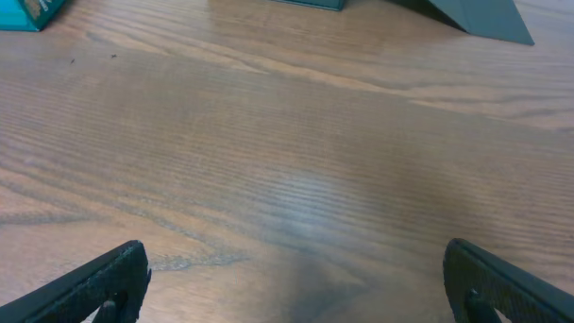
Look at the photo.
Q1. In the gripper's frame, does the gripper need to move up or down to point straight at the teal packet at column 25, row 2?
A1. Up.

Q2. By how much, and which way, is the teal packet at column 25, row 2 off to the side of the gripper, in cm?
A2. Left: 26.2 cm.

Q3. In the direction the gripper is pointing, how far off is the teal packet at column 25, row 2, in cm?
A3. About 25.9 cm.

